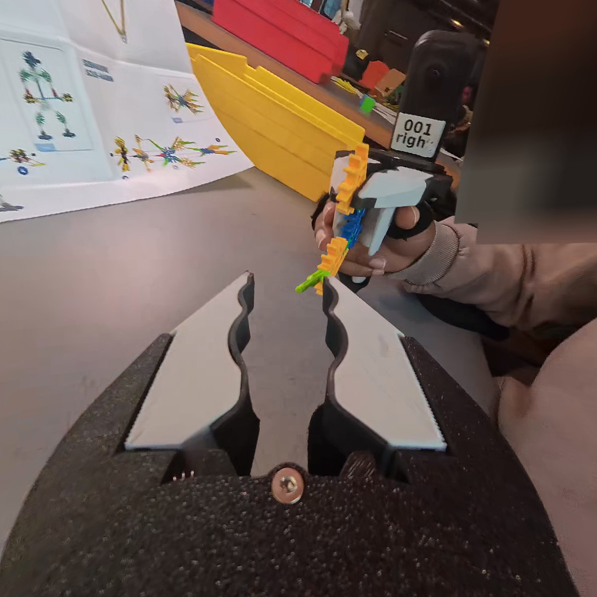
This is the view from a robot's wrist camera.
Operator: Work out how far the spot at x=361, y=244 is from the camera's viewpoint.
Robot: approximately 0.255 metres
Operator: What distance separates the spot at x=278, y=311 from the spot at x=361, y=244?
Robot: approximately 0.098 metres
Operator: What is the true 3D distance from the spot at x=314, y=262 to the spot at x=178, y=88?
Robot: approximately 0.285 metres
